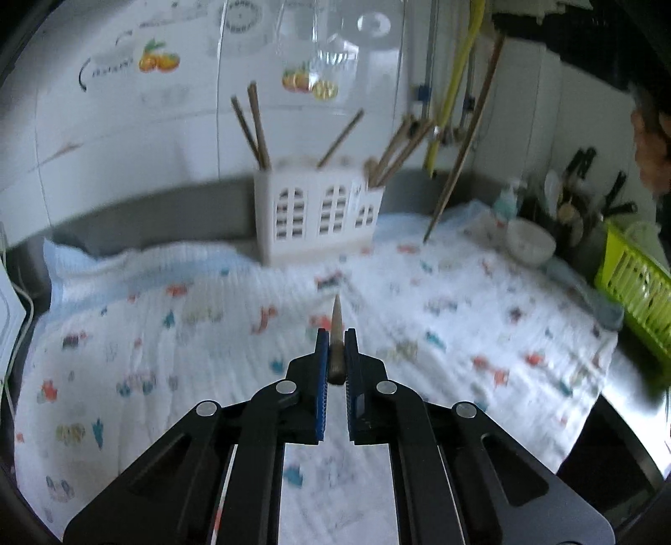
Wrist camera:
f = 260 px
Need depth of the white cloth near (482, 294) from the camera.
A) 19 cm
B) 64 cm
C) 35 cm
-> C
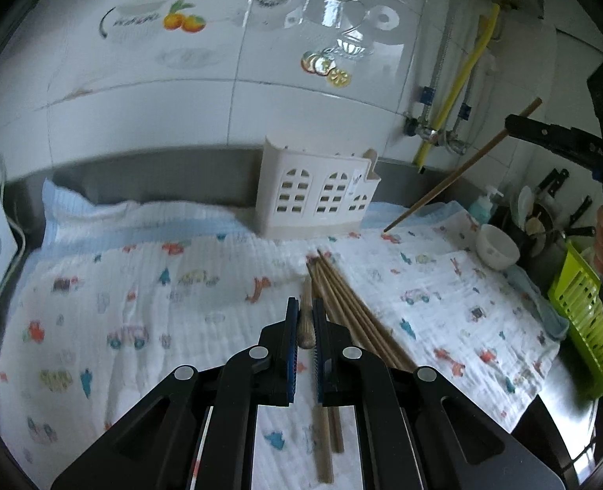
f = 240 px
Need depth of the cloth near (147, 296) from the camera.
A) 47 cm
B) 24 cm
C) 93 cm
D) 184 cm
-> B
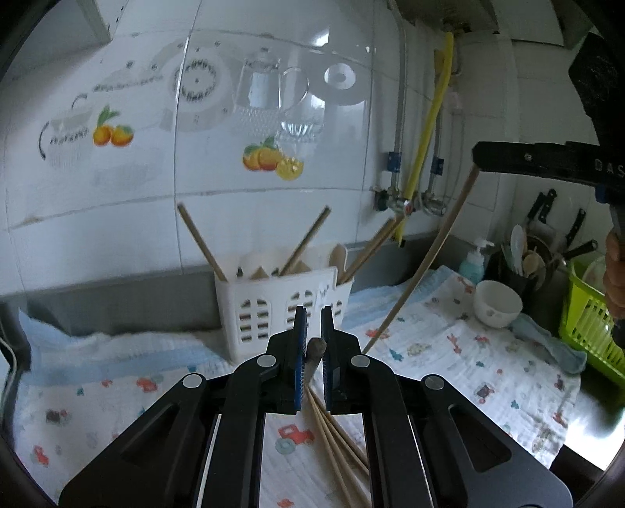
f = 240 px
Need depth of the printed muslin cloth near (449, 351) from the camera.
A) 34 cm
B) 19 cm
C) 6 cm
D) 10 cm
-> A
